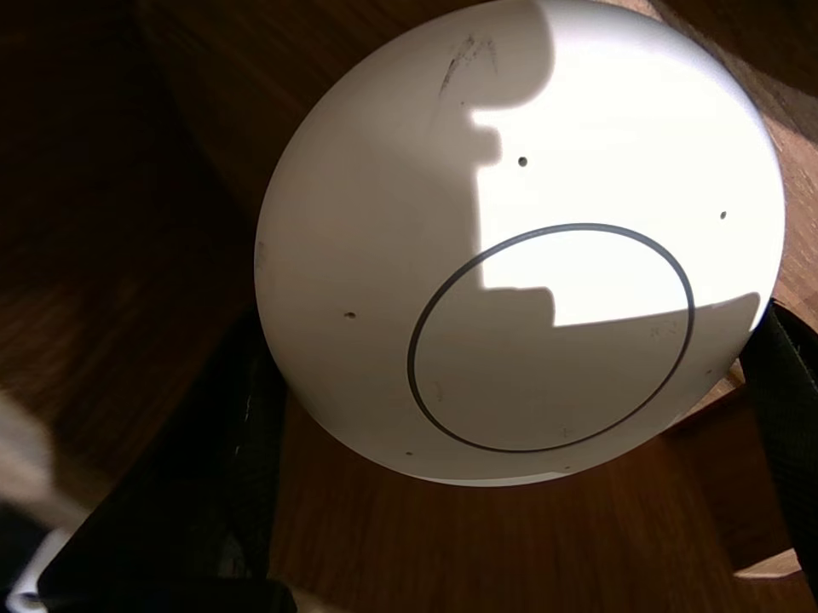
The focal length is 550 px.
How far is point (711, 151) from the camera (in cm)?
7.4
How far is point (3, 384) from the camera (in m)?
0.106
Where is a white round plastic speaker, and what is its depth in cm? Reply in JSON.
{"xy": [521, 224], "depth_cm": 7.2}
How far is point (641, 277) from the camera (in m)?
0.079
